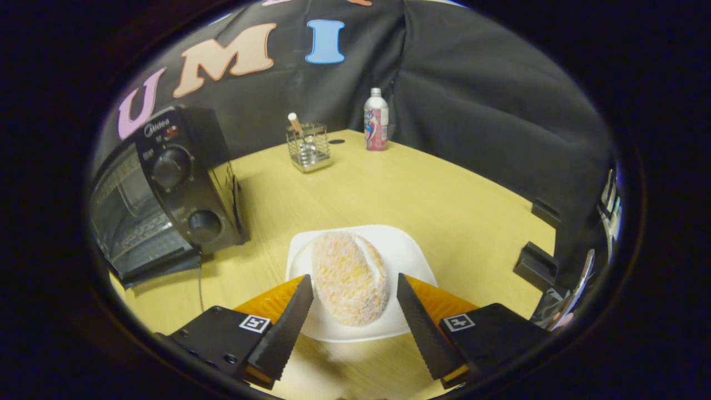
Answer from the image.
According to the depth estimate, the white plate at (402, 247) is 19.8 centimeters from the camera.
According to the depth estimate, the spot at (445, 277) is 16.9 centimeters from the camera.
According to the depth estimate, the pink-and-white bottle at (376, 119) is 42.3 centimeters from the camera.
